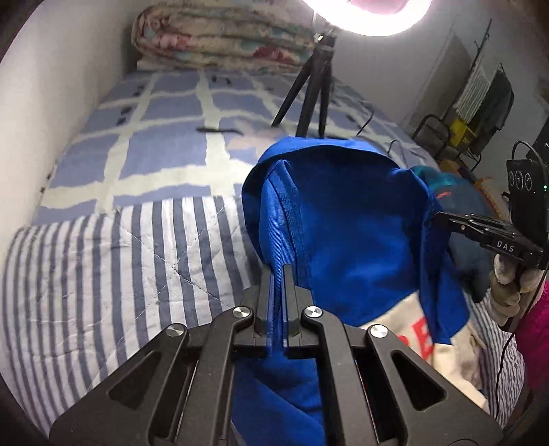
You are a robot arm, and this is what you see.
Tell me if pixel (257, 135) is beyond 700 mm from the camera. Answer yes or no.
No
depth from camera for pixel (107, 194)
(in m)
Approximately 0.201 m
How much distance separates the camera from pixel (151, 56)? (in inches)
Approximately 17.2 in
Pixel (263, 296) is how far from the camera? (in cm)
Approximately 8.9 cm
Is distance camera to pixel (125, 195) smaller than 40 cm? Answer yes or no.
Yes
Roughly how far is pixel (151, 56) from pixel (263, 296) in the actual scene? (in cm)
Approximately 75.4 cm
